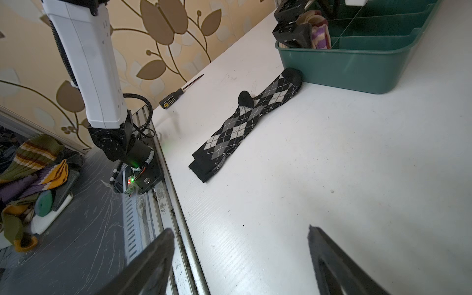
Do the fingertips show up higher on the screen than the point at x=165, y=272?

yes

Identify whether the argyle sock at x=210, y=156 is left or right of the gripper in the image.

left

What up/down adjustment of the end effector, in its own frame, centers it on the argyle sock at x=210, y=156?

down: 10.0 cm

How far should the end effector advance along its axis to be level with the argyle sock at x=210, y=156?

about 25.2 cm

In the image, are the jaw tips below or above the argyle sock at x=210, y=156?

below

